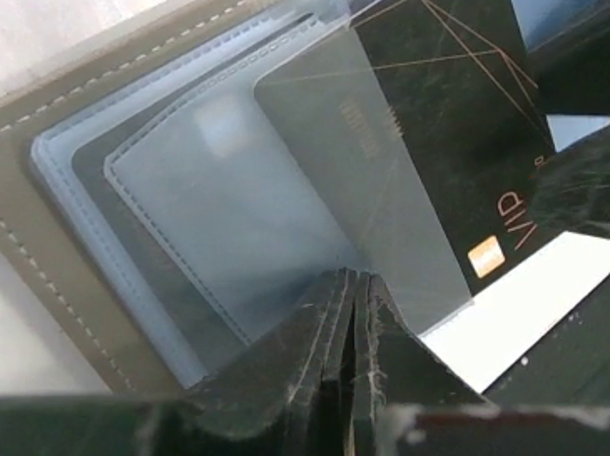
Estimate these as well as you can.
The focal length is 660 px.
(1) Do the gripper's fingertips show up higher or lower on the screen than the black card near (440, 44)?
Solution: The gripper's fingertips are lower in the image.
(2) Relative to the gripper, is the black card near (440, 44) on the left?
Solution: Nope.
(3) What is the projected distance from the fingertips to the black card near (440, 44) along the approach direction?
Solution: I'd say 0.031 m.
